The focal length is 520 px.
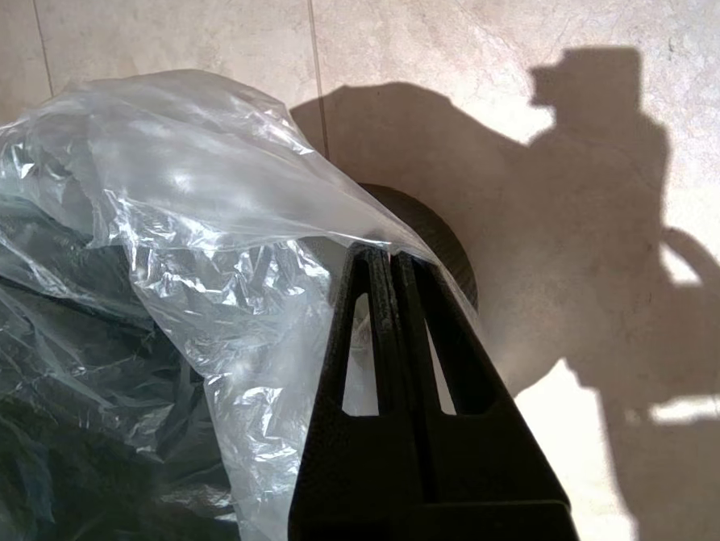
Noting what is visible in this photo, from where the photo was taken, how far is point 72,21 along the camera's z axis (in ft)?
1.695

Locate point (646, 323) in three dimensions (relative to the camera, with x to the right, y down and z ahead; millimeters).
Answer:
(203, 38, 371)

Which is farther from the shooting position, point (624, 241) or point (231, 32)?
point (231, 32)

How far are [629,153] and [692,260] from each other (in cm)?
8.3

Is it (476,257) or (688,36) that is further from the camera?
(476,257)

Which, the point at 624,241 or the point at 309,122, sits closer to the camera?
the point at 624,241

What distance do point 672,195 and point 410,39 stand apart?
216mm

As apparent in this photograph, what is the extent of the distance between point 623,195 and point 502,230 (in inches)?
3.33

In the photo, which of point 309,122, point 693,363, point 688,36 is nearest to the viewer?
point 688,36

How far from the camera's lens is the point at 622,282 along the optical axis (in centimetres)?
37.1

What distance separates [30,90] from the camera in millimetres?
554

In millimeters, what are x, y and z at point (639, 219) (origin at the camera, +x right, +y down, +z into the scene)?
(191, -35, 358)

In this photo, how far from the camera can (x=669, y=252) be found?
1.168 ft

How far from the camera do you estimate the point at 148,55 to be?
19.40 inches

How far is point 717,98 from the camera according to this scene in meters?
0.326

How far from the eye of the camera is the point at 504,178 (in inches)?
15.28

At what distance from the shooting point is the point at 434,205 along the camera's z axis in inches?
16.27

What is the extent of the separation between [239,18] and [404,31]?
15.4cm

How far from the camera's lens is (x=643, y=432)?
387 mm

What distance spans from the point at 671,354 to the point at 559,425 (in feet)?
0.322

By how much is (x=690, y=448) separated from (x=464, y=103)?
0.300 m

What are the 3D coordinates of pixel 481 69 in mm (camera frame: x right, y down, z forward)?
(87, -144, 378)

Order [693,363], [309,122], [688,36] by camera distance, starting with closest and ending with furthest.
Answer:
[688,36] < [693,363] < [309,122]
